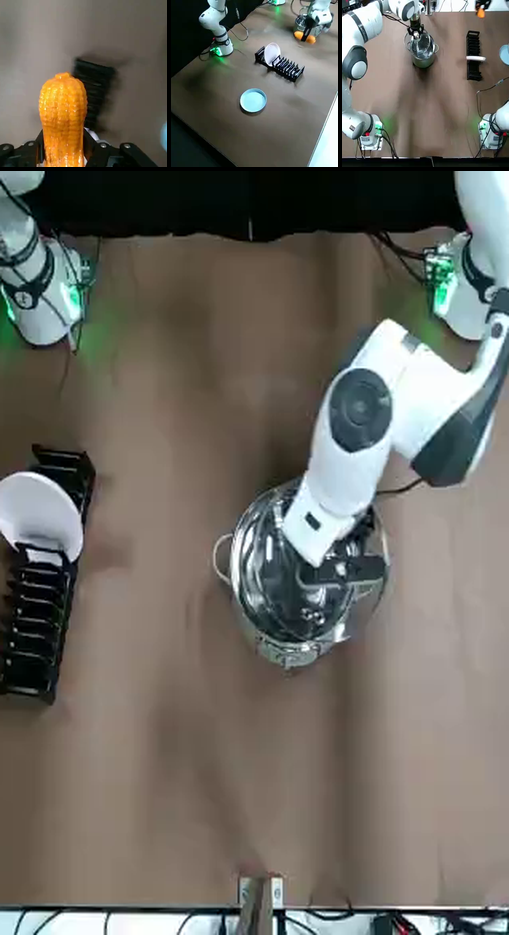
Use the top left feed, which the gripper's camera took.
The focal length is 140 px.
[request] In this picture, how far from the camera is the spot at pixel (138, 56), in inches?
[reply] 16.3 inches
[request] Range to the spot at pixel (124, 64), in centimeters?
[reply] 42.0 centimeters
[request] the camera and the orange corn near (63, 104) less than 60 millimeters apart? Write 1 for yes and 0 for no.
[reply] 0
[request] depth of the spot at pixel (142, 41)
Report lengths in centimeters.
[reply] 40.1 centimeters
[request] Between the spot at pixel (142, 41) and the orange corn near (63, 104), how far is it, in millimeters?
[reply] 375 millimeters
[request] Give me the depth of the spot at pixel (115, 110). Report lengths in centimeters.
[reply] 46.3 centimeters
